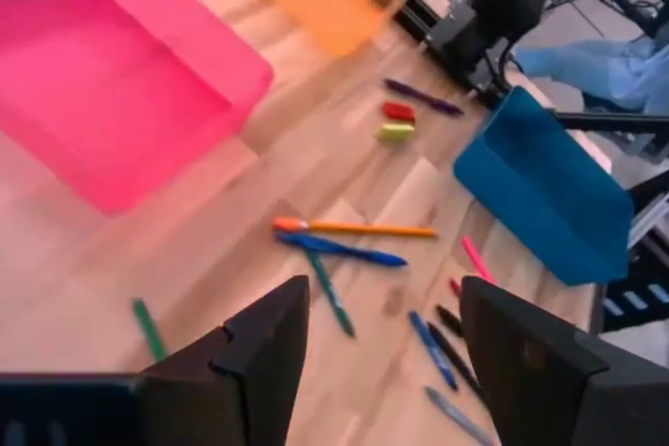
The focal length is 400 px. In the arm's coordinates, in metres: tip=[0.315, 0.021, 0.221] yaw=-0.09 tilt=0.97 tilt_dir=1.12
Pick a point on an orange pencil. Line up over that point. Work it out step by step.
Orange pencil: pixel (353, 228)
Where the gripper would land: (222, 398)
Error right in the image ~ 0.102 m
Error up in the image ~ 0.167 m
Image right, in the arm's axes = (cos(yaw), sin(yaw)) = (cos(-0.09), sin(-0.09)) = (0.996, -0.090)
Image up, in the arm's axes = (-sin(yaw), cos(yaw)) = (0.090, 0.996)
Move = error right * image right + error up * image up = 0.102 * (0.996, -0.090) + 0.167 * (0.090, 0.996) = (0.117, 0.157) m
Target = tip + move = (0.315, 0.021) + (0.117, 0.157) = (0.432, 0.178) m
Length of the move = sqrt(0.117**2 + 0.157**2) = 0.196 m
Lined up before the move (within 0.02 m)? 0.196 >= 0.02, so no
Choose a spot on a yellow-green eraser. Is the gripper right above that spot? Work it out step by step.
Yellow-green eraser: pixel (394, 130)
Where the gripper would land: (222, 398)
Error right in the image ~ 0.150 m
Error up in the image ~ 0.310 m
Image right, in the arm's axes = (cos(yaw), sin(yaw)) = (cos(-0.09), sin(-0.09)) = (0.996, -0.090)
Image up, in the arm's axes = (-sin(yaw), cos(yaw)) = (0.090, 0.996)
Move = error right * image right + error up * image up = 0.150 * (0.996, -0.090) + 0.310 * (0.090, 0.996) = (0.177, 0.295) m
Target = tip + move = (0.315, 0.021) + (0.177, 0.295) = (0.492, 0.316) m
Length of the move = sqrt(0.177**2 + 0.295**2) = 0.344 m
Lined up (within 0.02 m)? 0.344 >= 0.02, so no
